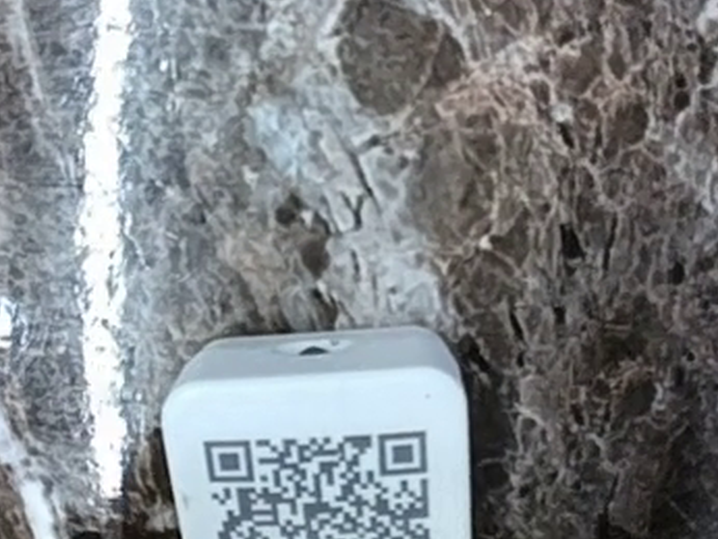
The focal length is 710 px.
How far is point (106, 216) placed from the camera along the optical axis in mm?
95

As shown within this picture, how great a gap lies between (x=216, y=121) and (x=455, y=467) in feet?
0.176

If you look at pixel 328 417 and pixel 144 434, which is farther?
pixel 144 434

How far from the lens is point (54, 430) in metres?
0.101

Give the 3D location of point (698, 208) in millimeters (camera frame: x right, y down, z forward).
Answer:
(49, -8, 94)

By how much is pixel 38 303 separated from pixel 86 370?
0.012 meters

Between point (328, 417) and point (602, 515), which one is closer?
point (328, 417)

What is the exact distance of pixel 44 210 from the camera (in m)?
0.095

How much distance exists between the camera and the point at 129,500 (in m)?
0.103

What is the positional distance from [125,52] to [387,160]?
3.9 cm

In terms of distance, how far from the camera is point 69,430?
3.98 inches

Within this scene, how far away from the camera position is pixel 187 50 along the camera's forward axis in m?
0.091

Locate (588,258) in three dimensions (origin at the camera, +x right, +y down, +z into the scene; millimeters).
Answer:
(32, -1, 96)

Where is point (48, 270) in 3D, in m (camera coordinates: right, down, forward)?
(-0.045, 0.001, 0.096)

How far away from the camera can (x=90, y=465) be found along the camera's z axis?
0.335ft

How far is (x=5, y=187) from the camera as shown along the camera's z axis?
94mm

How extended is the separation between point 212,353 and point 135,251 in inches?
0.76

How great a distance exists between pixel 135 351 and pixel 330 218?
34 mm

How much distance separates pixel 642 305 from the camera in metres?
0.097

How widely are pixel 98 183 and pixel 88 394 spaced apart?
3.2cm
